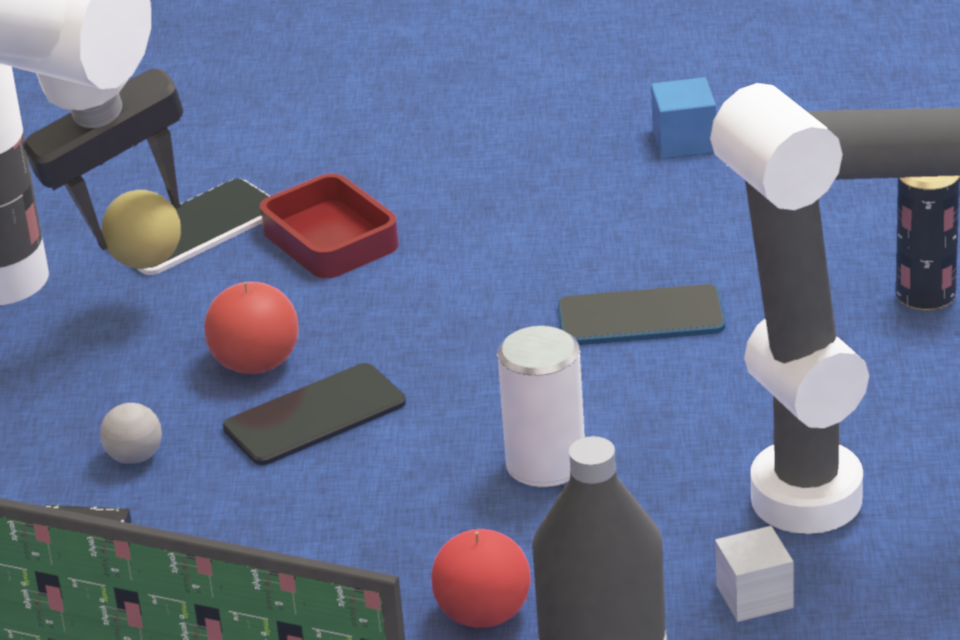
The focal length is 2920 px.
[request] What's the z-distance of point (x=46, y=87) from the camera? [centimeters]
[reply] Point (x=46, y=87) is at a depth of 242 centimetres.
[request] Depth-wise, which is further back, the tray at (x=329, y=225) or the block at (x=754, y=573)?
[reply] Of the tray at (x=329, y=225) and the block at (x=754, y=573), the more distant from the viewpoint is the tray.
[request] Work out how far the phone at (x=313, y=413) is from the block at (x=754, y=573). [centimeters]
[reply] Measured point to point, the phone at (x=313, y=413) and the block at (x=754, y=573) are 46 centimetres apart.
